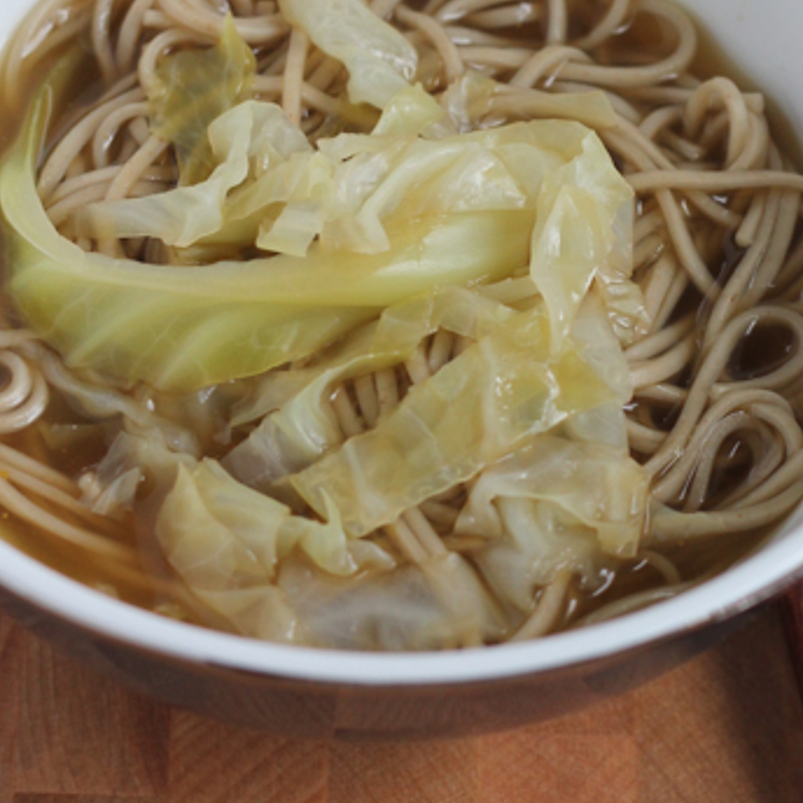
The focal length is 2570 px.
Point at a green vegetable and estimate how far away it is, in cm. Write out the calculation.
Pixel: (225, 290)
Opposite edges: (5, 276), (514, 271)
Apparent size = sqrt((514 - 5)^2 + (276 - 271)^2) = 509 px
True size ≈ 7.0 cm
Distance from the camera = focal length * true size / apparent size = 2570 * 7.0 / 509 = 35.3 cm
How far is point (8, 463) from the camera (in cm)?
35.4
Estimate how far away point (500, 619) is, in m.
0.342
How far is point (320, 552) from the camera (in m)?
0.337
